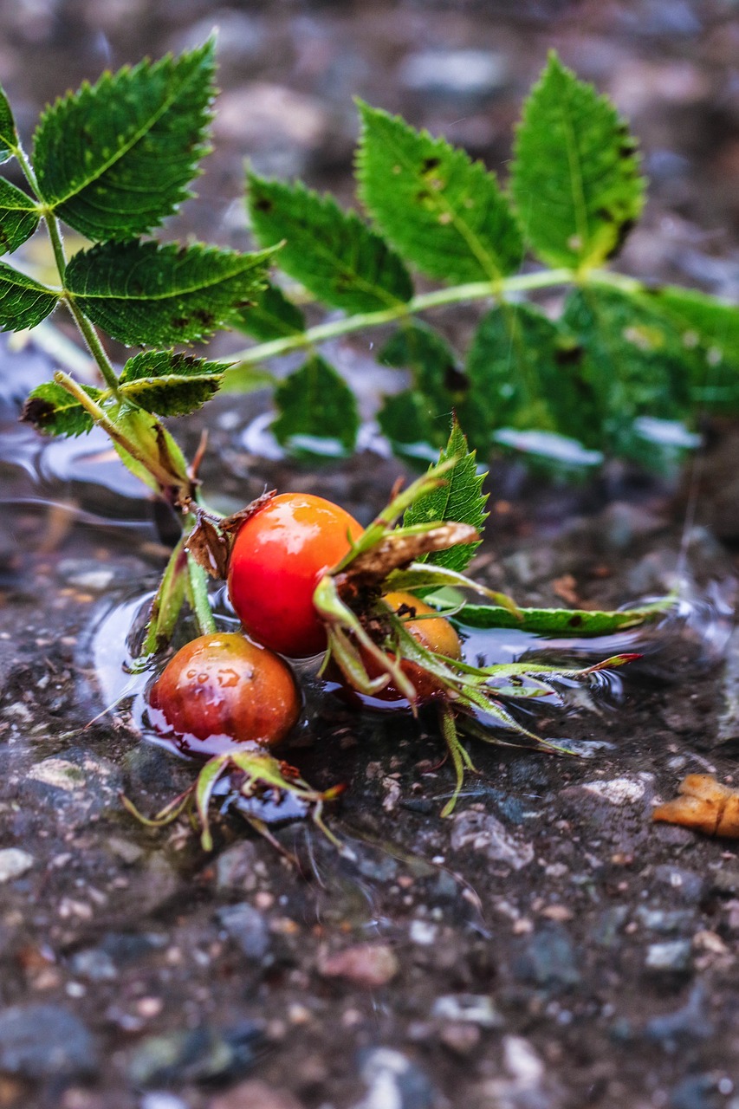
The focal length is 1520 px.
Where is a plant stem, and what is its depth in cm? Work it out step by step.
Pixel: (430, 301)
Edge pixels: (233, 355), (639, 282)
Size in the image = √((639 − 233)² + (355 − 282)²) = 413 px
True size ≈ 5.7 cm
Depth = focal length × true size ÷ size in the image = 1520 × 5.7 ÷ 413 = 21.0 cm
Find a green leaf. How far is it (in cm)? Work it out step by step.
Pixel: (575, 171)
Edge pixels: (553, 54), (584, 269)
Size in the image = √((584 − 553)² + (269 − 54)²) = 217 px
True size ≈ 2.9 cm
Depth = focal length × true size ÷ size in the image = 1520 × 2.9 ÷ 217 = 20.3 cm
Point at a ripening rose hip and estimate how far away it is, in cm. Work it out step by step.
Pixel: (287, 570)
Edge pixels: (267, 645), (307, 495)
Size in the image = √((307 − 267)² + (645 − 495)²) = 155 px
True size ≈ 1.5 cm
Depth = focal length × true size ÷ size in the image = 1520 × 1.5 ÷ 155 = 14.7 cm
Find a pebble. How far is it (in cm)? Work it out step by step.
Pixel: (194, 1054)
Edge pixels: (127, 1068), (257, 1041)
Size in the image = √((257 − 127)² + (1068 − 1041)²) = 133 px
True size ≈ 1.1 cm
Depth = focal length × true size ÷ size in the image = 1520 × 1.1 ÷ 133 = 12.6 cm
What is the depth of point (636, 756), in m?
0.162
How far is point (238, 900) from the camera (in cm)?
14.1
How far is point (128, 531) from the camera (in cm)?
19.9
